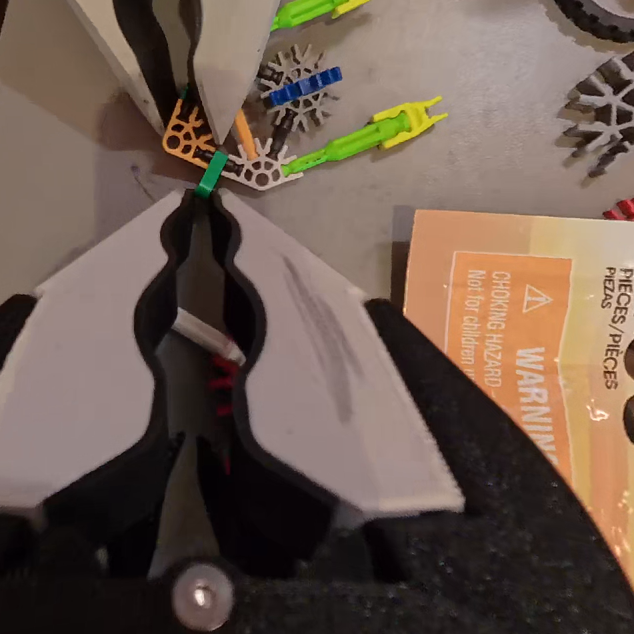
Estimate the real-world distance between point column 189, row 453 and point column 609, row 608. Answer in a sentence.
A straight line from point column 189, row 453 to point column 609, row 608 would be 11 centimetres long.
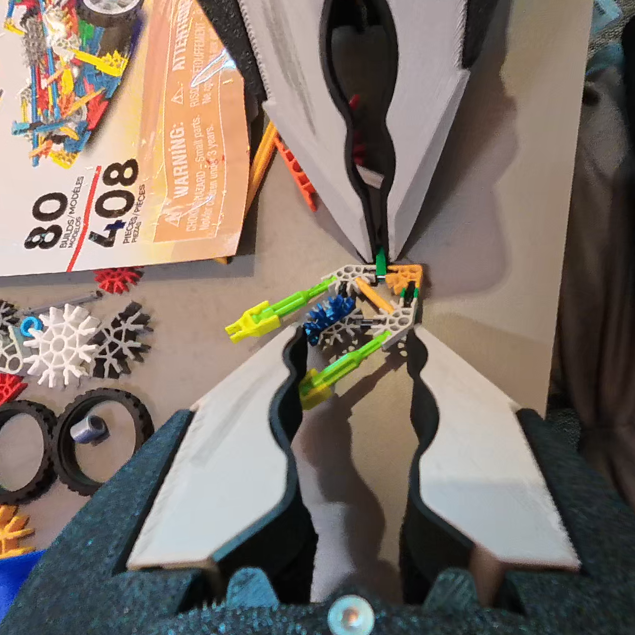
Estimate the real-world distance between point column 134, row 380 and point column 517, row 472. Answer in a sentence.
A straight line from point column 134, row 380 to point column 517, row 472 would be 16 centimetres long.
